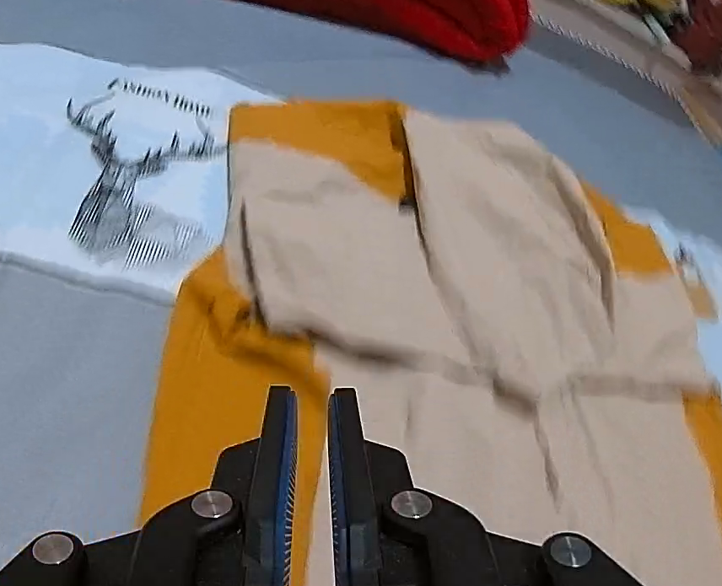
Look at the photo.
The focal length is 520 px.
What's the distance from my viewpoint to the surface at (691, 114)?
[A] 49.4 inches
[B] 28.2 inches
A
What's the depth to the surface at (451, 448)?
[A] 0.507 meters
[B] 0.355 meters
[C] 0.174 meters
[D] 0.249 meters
B
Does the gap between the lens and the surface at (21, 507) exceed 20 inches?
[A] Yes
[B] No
B
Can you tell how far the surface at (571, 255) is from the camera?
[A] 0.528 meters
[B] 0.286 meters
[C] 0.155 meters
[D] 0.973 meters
A
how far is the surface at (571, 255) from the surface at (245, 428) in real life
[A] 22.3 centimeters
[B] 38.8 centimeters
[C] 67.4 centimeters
B
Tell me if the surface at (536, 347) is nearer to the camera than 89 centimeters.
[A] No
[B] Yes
B
